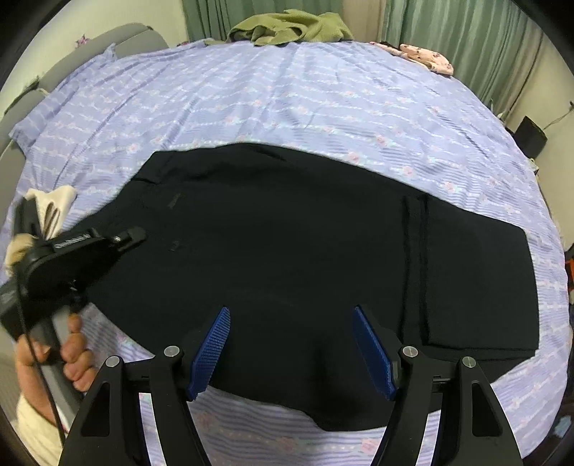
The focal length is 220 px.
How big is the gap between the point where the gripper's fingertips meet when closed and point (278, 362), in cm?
6.9

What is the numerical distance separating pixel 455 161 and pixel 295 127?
29.8cm

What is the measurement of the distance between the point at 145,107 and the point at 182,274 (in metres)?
0.513

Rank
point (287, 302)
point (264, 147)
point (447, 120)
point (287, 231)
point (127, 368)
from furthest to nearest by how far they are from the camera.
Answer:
point (447, 120) > point (264, 147) > point (287, 231) > point (287, 302) > point (127, 368)

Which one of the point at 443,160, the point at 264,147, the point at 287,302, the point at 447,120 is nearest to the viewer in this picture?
the point at 287,302

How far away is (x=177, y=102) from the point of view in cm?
37.1

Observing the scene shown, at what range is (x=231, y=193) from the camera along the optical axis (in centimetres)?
24.3

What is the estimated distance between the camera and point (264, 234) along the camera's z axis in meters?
0.222

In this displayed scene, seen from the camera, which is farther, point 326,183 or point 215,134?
point 215,134

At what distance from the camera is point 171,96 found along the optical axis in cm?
39.7

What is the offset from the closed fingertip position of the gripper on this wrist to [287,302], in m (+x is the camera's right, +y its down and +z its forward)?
(-0.003, 0.013, 0.063)

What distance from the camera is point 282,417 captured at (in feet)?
0.521

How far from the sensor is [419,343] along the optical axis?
17.7 centimetres

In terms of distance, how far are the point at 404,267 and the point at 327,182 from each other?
129mm

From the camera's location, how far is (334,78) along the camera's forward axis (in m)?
0.404

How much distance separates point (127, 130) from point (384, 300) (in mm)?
589

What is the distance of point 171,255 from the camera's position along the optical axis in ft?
0.684

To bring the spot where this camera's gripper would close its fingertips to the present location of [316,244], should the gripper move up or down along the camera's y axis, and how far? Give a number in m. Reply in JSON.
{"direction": "up", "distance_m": 0.038}

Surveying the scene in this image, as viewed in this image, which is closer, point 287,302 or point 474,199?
point 287,302

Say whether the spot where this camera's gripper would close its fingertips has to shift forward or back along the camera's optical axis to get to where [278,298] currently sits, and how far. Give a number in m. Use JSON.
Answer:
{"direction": "forward", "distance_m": 0.065}

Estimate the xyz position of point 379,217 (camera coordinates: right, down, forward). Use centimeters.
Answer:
(10.0, -3.3, 23.2)

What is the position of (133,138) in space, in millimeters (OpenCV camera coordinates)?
(-329, -227, 337)

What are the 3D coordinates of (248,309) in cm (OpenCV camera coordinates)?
(-3.6, 5.5, 18.6)

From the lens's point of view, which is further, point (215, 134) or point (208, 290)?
point (215, 134)

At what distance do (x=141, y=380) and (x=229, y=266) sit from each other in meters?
0.152

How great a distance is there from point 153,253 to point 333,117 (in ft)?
1.107

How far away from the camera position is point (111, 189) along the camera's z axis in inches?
11.41
